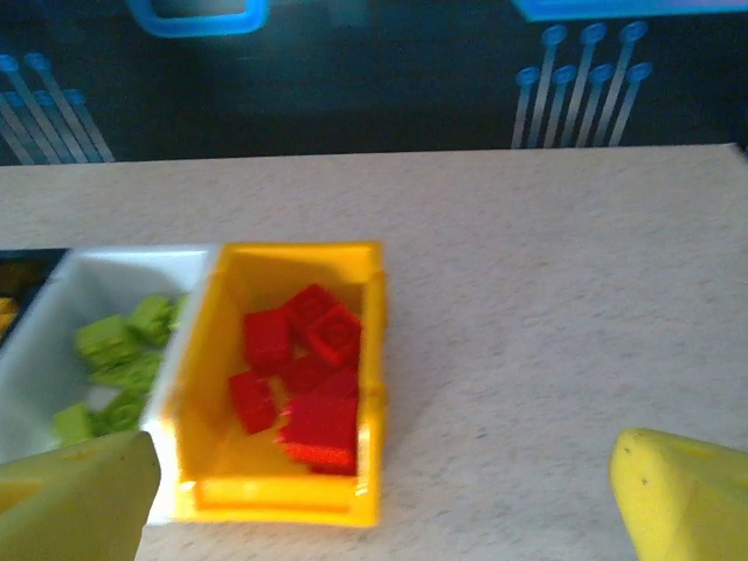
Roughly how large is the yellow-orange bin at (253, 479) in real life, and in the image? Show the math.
Actual size ~ 18.2 cm
Edge pixels: (276, 243), (276, 520)
Size in the image = 520 - 243 = 277 px
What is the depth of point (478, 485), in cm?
29.2
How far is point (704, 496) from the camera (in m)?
0.068
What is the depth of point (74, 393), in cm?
33.7
